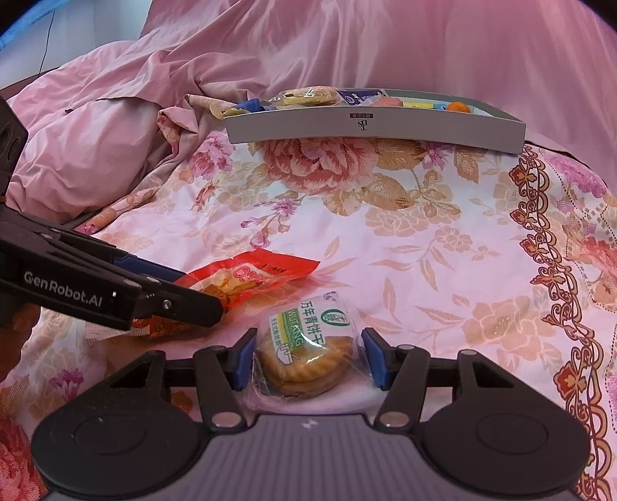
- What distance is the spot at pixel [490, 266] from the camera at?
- 19.8 centimeters
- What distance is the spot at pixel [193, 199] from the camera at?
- 35.9 centimeters
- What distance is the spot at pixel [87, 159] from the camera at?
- 31.9 centimeters
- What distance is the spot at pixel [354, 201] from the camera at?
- 29.1 centimeters
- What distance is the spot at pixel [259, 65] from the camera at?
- 53.0 centimeters
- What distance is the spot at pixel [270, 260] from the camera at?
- 18.3 centimeters
